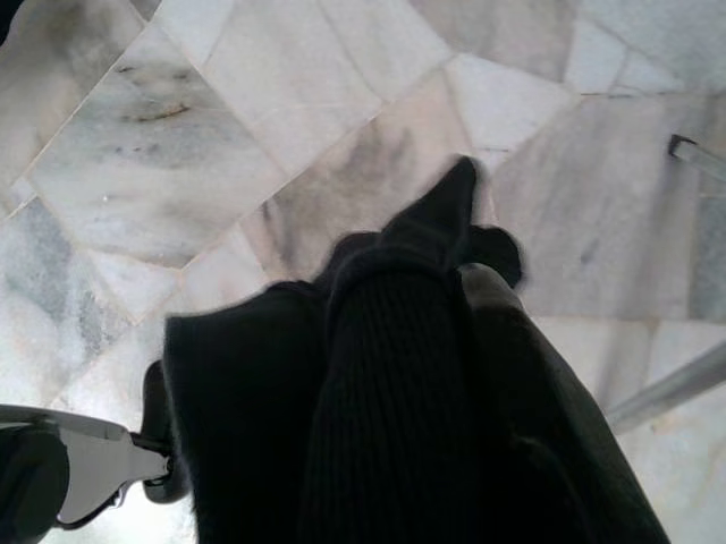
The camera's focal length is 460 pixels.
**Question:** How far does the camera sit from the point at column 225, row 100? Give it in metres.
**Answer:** 0.711 m.

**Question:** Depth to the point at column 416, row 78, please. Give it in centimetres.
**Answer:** 69.1 cm.

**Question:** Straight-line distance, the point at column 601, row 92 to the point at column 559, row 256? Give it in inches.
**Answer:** 9.8 in.

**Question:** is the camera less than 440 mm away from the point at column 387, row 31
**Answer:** No.

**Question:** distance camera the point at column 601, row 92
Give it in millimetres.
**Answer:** 670 mm.

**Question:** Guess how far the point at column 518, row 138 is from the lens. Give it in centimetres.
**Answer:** 67.4 cm.

